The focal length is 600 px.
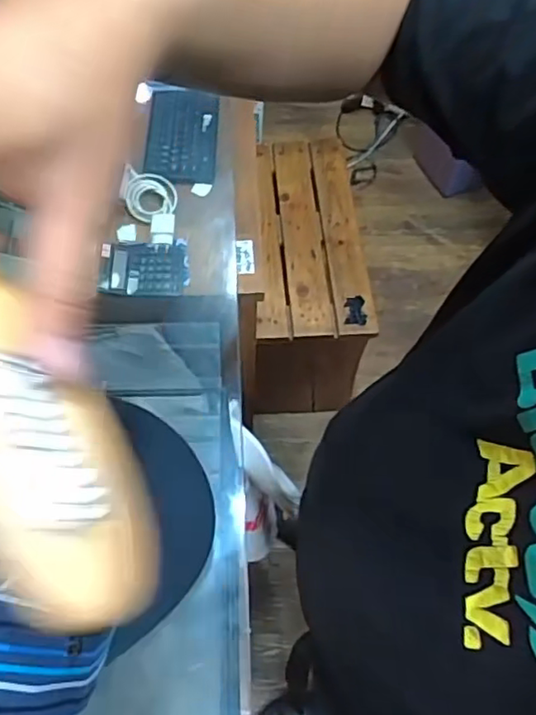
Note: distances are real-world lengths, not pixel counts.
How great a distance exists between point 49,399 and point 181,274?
33.11 inches

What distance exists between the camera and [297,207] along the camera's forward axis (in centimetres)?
150.9

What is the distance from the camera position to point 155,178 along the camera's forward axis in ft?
3.587

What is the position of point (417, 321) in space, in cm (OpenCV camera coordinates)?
(47.6, -11.7, 198.0)

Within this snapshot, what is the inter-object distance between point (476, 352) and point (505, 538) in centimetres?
11.0

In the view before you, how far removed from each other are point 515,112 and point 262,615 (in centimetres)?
143.3

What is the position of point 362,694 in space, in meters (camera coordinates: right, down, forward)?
(0.072, 0.263, 0.481)

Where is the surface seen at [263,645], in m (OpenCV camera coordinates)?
(-0.016, 0.703, 1.478)

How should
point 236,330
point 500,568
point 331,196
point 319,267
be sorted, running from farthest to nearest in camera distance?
point 331,196 > point 319,267 > point 236,330 > point 500,568

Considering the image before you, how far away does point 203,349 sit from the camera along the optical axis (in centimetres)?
113.7

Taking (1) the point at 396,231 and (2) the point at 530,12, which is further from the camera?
(1) the point at 396,231

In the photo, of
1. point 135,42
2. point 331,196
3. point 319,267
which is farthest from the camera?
point 331,196

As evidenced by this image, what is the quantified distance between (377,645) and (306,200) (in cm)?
125.0

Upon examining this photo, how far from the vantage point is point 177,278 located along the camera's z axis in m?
1.018

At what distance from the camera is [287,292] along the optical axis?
54.12 inches

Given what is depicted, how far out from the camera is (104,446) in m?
0.205

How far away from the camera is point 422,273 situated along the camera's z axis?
2.097 meters

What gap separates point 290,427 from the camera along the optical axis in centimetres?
177.0

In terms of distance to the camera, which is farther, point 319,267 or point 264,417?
point 264,417

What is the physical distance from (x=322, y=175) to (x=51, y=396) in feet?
4.826

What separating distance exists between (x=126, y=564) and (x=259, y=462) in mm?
861

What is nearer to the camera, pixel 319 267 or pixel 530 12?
pixel 530 12

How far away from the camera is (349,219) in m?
1.501
